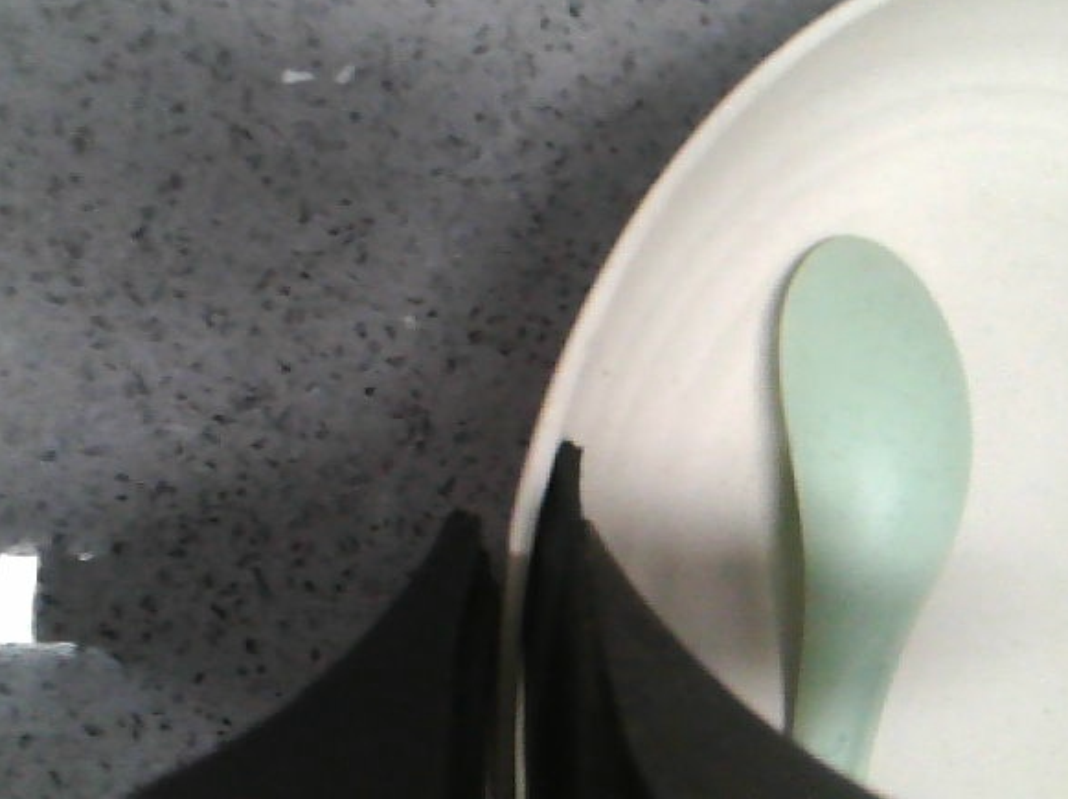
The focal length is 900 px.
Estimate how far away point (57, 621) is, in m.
0.146
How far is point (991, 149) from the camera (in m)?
0.177
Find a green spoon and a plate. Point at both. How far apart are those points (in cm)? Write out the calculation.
Green spoon: pixel (870, 368), depth: about 17.3 cm
Plate: pixel (932, 120), depth: about 17.0 cm
Gap in the image plane: about 4.7 cm
Depth gap = 17.3 - 17.0 = 0.3 cm
Straight-line distance = sqrt(gap in the image plane^2 + depth gap^2) = sqrt(4.7^2 + 0.3^2) = 4.7 cm
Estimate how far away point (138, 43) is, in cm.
15.2
